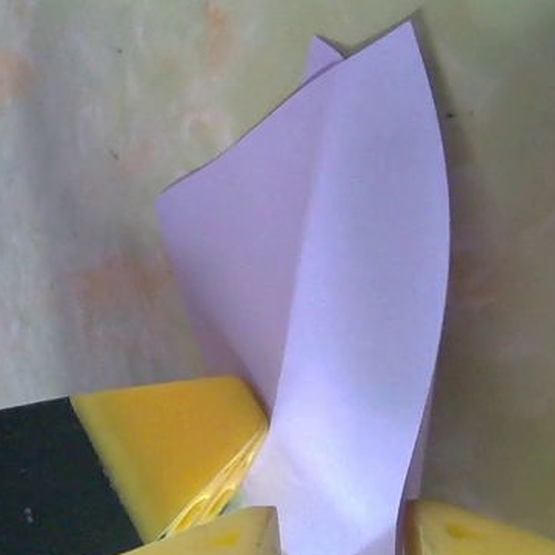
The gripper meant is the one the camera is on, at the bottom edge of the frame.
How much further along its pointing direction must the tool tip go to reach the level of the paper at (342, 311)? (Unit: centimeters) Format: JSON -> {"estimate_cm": 3.4}
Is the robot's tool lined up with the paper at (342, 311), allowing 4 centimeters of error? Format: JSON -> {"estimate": true}
